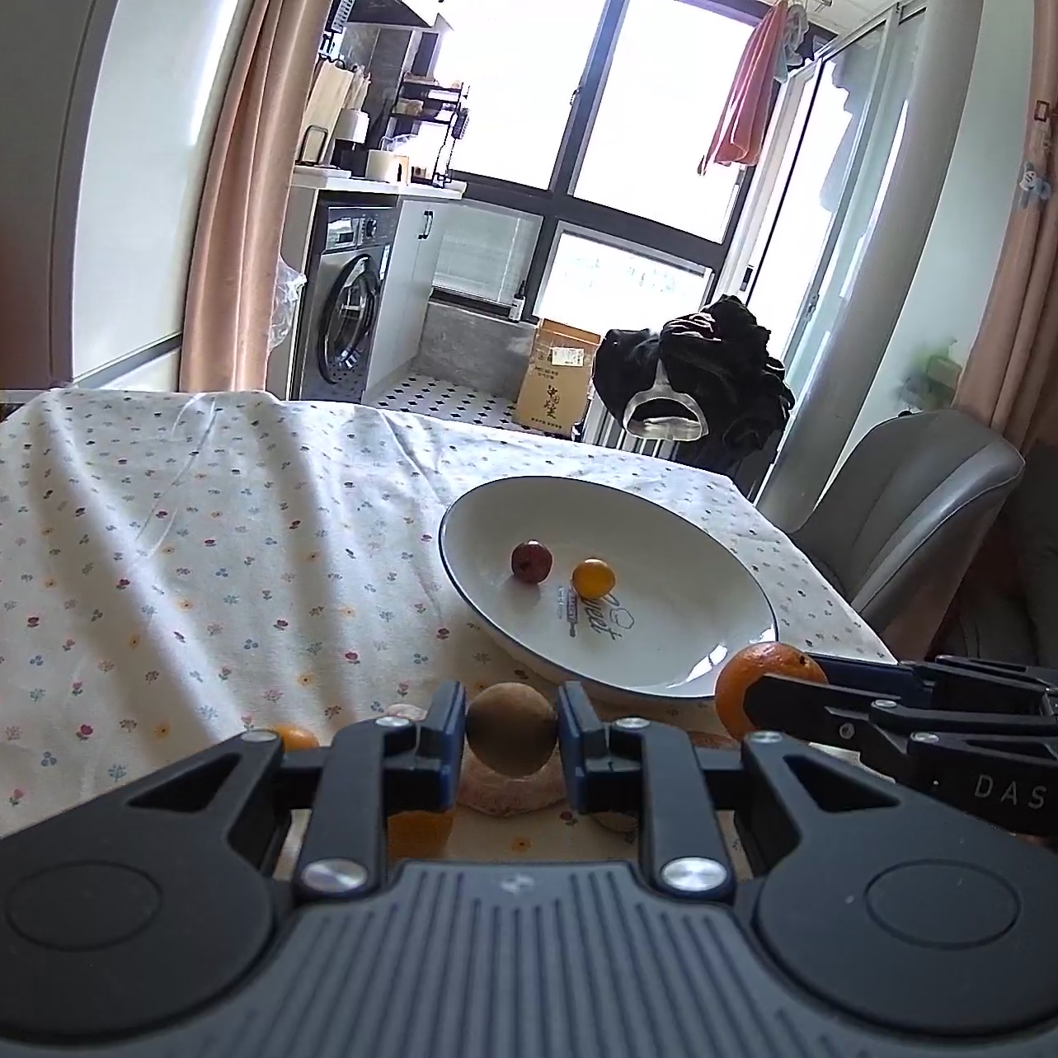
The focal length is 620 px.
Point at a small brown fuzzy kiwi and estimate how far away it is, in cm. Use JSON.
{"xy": [510, 720], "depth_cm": 13.1}
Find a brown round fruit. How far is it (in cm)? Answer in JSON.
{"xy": [532, 560], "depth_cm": 36.6}
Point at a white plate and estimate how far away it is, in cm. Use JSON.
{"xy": [684, 604], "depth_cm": 39.5}
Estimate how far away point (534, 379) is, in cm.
253.4
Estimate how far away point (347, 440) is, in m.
0.491
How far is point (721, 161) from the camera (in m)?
1.817
